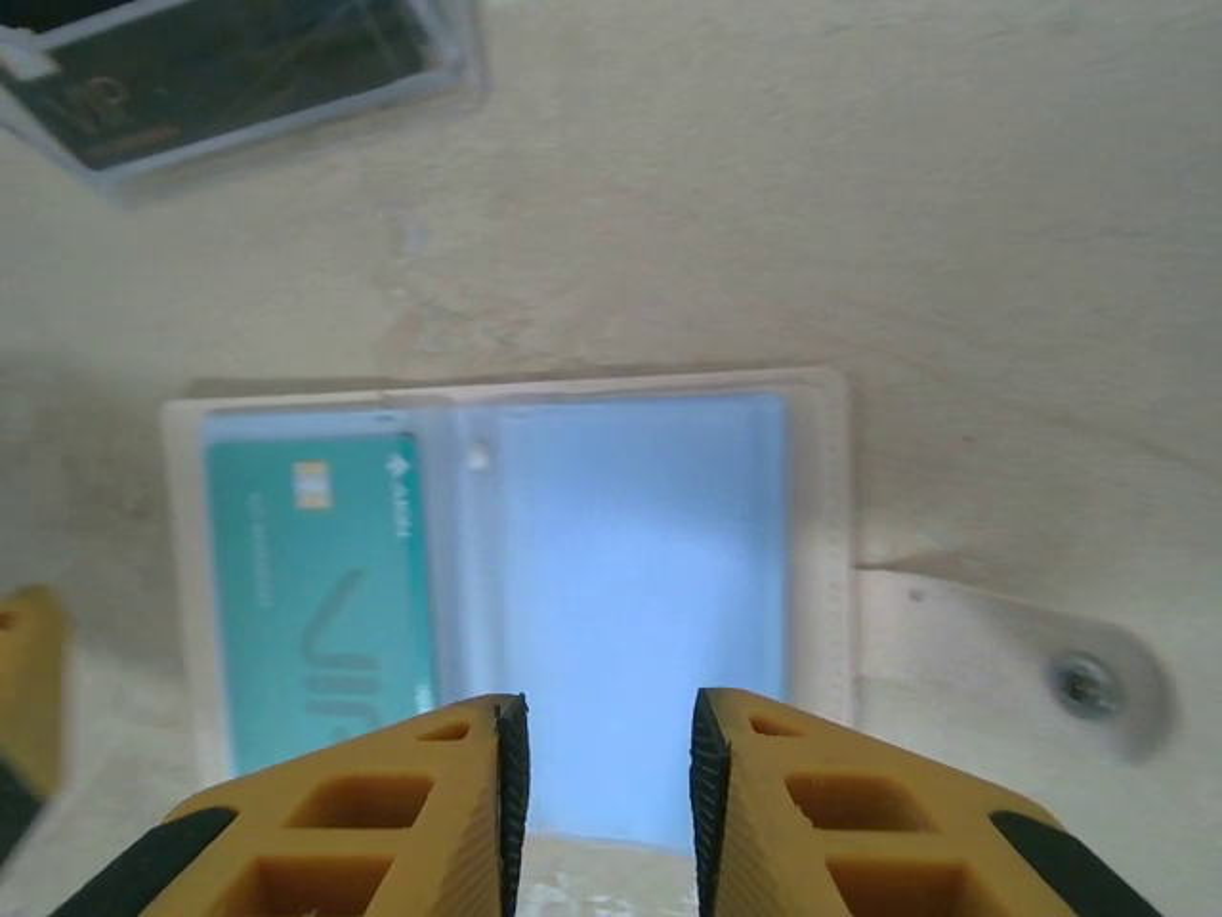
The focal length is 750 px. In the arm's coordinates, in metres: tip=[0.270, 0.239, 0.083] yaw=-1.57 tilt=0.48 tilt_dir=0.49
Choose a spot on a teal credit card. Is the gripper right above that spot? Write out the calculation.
Teal credit card: pixel (319, 539)
Where the gripper would land: (688, 600)
Offset right in the picture ≈ -0.086 m
Offset up in the picture ≈ 0.010 m
Picture right, in the arm's axes = (cos(yaw), sin(yaw)) = (cos(-1.57), sin(-1.57)) = (0.001, -1.000)
Picture up, in the arm's axes = (-sin(yaw), cos(yaw)) = (1.000, 0.001)
Move = offset right × picture right + offset up × picture up = -0.086 × (0.001, -1.000) + 0.010 × (1.000, 0.001) = (0.010, 0.086) m
Goal = tip + move = (0.270, 0.239) + (0.010, 0.086) = (0.280, 0.325) m
Distance to move = √(0.010² + 0.086²) = 0.087 m
Lined up (within 0.02 m)? 0.087 ≥ 0.02, so no
